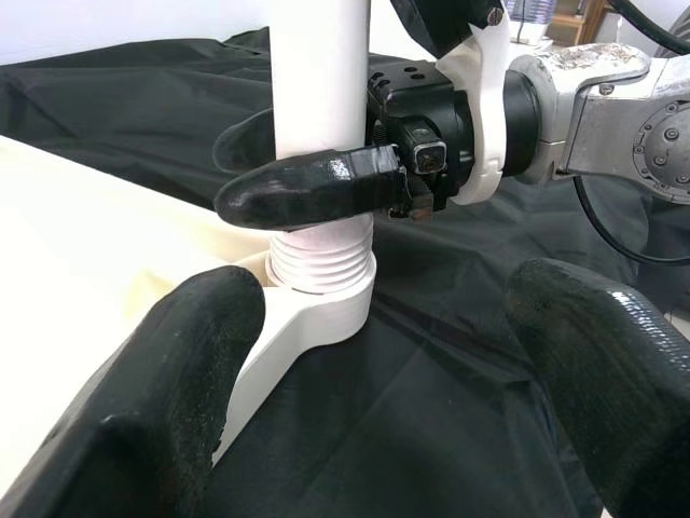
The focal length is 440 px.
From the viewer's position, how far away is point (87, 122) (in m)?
0.340

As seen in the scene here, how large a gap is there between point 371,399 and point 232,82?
1.134 ft

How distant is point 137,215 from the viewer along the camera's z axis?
9.58 inches

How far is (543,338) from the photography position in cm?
8.3

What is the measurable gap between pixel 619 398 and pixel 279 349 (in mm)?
142

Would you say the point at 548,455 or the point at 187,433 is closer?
the point at 187,433

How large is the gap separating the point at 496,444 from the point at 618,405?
0.126 meters

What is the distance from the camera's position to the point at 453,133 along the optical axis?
0.170 meters

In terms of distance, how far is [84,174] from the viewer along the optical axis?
25.0cm

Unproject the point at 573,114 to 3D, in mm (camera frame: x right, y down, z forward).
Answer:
(97, -62, 189)

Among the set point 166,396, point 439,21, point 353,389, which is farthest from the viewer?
point 353,389

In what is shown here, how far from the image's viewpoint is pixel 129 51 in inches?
18.57

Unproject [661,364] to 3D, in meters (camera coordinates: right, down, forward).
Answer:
(0.043, 0.015, 0.060)

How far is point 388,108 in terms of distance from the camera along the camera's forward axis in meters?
0.167

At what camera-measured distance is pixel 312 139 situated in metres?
0.168

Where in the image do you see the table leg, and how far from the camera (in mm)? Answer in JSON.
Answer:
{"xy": [320, 76], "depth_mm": 157}

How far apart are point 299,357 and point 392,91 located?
12.5 centimetres

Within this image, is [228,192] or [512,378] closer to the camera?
[228,192]
